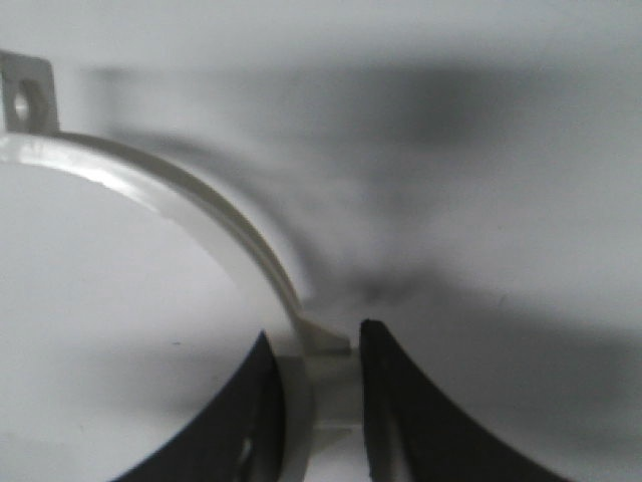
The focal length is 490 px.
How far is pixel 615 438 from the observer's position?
0.482 ft

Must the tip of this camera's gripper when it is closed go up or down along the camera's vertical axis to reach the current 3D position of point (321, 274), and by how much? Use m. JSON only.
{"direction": "up", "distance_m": 0.019}

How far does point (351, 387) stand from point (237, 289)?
2.43 inches

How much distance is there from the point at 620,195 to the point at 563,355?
47mm

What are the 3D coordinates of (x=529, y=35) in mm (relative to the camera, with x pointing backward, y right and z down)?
(-126, 54, -49)

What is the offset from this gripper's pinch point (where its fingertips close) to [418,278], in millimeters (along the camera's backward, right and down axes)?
(-21, 25, -18)

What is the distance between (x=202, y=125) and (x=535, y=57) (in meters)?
0.088

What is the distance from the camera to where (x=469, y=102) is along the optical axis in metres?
0.129

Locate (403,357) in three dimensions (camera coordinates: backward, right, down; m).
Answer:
(-0.093, 0.016, 0.024)

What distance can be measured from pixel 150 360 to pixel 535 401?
112 millimetres

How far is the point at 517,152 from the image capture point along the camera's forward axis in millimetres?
132

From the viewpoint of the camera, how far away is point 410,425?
0.238 feet

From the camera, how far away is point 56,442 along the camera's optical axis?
14.7cm

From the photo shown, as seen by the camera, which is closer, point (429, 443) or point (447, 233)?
point (429, 443)

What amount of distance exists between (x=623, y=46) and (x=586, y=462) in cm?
11.8

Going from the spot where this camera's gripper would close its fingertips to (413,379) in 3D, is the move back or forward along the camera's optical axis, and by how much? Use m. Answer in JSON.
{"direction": "back", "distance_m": 0.031}

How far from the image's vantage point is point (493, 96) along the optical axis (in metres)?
0.129

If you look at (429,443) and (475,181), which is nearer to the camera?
(429,443)

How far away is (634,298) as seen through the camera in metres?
0.139

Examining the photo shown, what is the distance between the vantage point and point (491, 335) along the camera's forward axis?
5.55 inches

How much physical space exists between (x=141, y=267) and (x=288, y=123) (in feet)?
0.187

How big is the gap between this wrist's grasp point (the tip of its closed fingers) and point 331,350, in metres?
0.015

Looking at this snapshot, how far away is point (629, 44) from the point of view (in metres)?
0.127

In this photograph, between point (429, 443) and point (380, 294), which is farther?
point (380, 294)

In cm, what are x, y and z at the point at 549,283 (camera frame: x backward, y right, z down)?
(-13.8, 6.4, 1.5)
